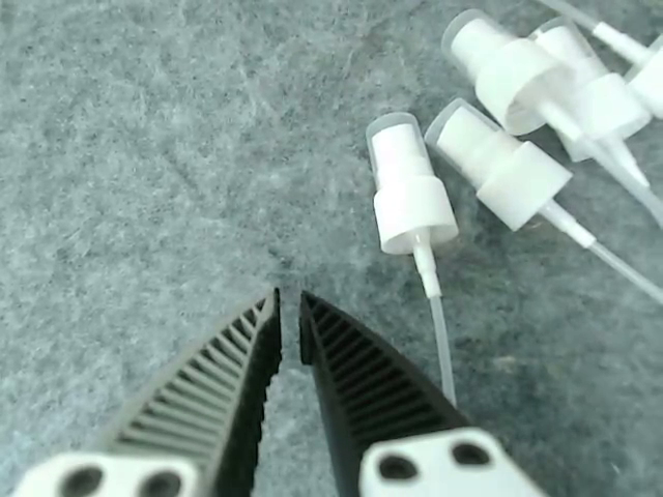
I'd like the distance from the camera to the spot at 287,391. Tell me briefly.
Roughly 13.9 cm.

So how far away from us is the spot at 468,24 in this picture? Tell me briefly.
It's about 14.6 cm away.

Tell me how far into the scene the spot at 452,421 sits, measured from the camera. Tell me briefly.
Estimated at 8.6 cm.

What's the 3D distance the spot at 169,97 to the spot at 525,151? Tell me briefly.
About 11.8 cm, straight-line.

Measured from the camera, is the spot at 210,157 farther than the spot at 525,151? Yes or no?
yes

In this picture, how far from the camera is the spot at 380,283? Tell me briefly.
Estimated at 14.4 cm.

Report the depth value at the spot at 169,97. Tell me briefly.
About 16.4 cm from the camera.

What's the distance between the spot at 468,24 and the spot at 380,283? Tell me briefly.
The distance is about 8.5 cm.

